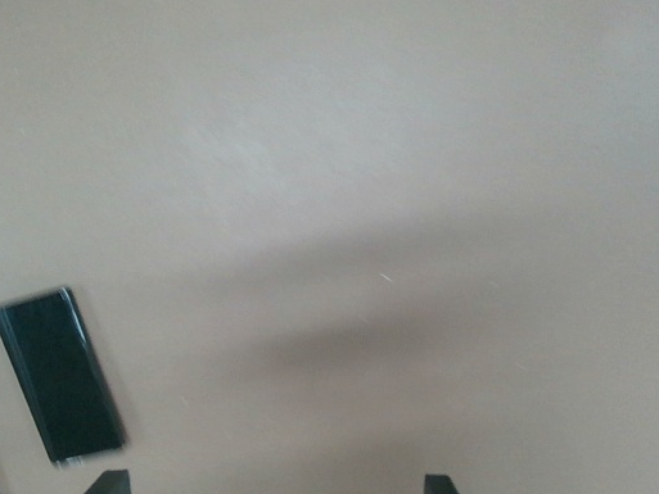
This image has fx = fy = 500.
how long the phone @ 48,344 in real life
A rough figure will do. Don't use digits.
Fifteen centimetres.
Work out how far the phone @ 48,344 is from the camera's viewpoint. A rough figure will do. Don't use digits.
Forty-four centimetres.
